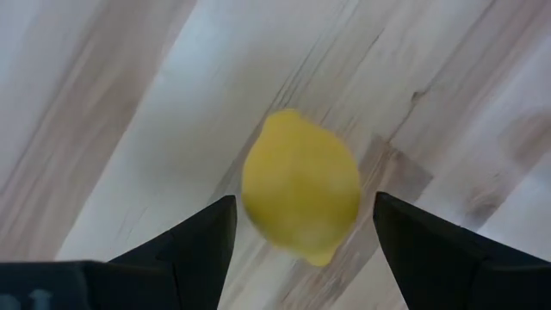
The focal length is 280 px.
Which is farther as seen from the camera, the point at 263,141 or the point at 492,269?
the point at 263,141

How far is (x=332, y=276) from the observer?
0.146 metres

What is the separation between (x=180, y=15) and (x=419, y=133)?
4.51 inches

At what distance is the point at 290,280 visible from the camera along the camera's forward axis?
5.64 inches

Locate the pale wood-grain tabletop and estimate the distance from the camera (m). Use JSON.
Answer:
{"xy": [102, 112], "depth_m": 0.110}

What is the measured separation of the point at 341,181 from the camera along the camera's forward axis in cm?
9.5

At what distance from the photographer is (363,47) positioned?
0.381ft

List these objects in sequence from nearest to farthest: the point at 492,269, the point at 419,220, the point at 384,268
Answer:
the point at 492,269, the point at 419,220, the point at 384,268

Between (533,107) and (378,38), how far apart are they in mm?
88

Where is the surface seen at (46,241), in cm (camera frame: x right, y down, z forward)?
(-10.2, 3.7, 12.1)

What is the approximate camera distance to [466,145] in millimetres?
135

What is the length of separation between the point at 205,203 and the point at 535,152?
6.58 inches

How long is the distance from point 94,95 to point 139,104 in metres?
0.017

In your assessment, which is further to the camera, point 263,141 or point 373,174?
point 373,174

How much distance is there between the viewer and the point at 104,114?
11.0cm

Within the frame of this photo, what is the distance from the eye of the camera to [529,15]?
0.398 ft

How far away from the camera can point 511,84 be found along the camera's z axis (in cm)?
12.9

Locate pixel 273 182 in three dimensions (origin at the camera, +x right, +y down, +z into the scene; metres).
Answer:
(-0.002, 0.008, 0.094)

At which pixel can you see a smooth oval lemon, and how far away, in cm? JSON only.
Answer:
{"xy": [300, 187], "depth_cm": 9.2}
